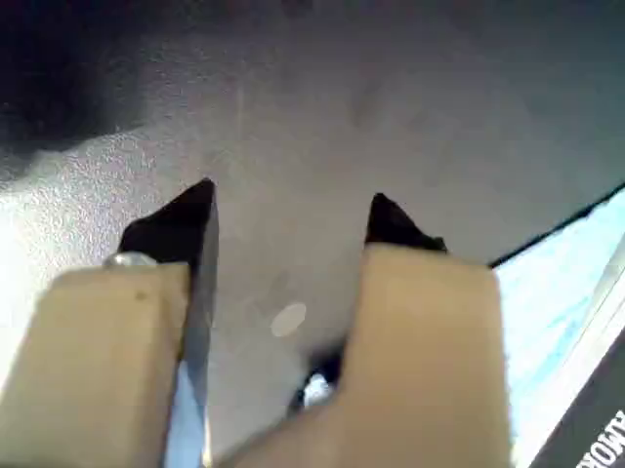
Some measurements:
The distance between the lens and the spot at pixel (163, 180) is 5 in.
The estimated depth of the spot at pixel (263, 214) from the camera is 6 in.
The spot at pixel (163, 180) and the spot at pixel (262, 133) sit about 1 in from each other.
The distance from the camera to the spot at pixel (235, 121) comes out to 5 in.
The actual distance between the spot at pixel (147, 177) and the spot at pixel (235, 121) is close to 1 in.
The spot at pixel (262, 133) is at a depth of 5 in.
